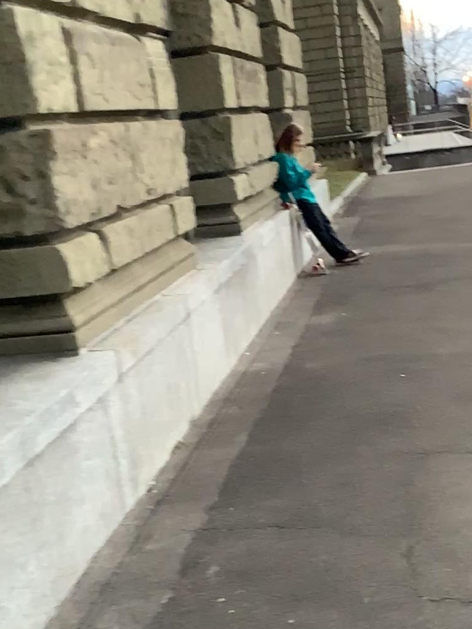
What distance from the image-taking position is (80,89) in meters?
4.85

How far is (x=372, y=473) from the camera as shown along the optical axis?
4.50 metres

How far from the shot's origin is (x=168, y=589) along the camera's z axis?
11.9 feet

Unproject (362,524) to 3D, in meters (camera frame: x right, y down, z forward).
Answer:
(0.52, 0.85, 3.99)

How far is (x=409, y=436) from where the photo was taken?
16.1 feet

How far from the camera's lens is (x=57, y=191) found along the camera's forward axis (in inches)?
175

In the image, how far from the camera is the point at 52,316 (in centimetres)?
447

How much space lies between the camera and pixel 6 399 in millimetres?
3779

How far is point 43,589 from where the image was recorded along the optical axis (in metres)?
3.57

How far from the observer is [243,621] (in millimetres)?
3355

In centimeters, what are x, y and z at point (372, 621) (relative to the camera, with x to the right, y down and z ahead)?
(45, 102, 327)
